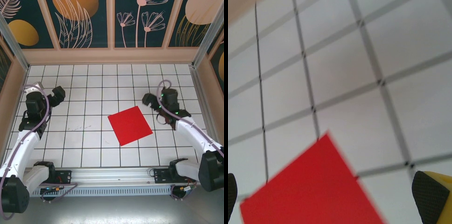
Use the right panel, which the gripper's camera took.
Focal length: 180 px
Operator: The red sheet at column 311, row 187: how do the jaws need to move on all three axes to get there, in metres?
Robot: left: 0.014 m, down: 0.121 m, forward: 0.105 m
